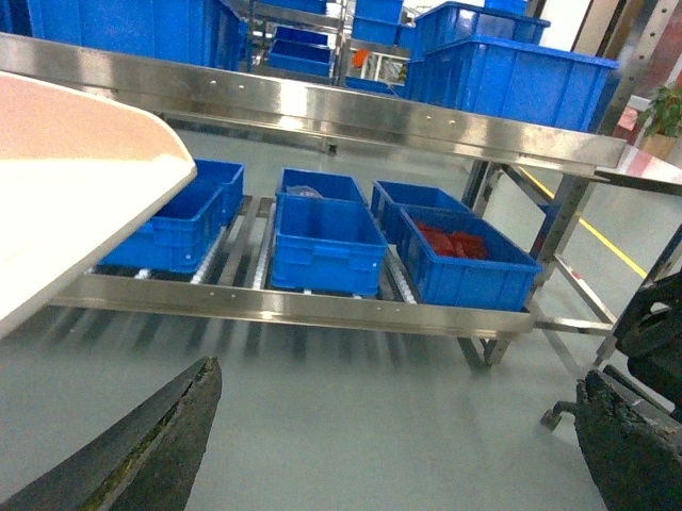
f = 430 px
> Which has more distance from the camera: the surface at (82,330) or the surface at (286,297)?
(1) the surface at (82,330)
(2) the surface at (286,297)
1
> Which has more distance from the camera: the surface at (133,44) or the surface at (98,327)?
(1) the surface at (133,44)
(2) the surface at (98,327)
2
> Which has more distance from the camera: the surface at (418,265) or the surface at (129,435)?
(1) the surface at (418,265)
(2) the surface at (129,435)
1
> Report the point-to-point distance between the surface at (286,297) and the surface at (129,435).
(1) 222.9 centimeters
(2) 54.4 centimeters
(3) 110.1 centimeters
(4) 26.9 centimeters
3
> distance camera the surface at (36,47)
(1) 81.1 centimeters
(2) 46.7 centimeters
1
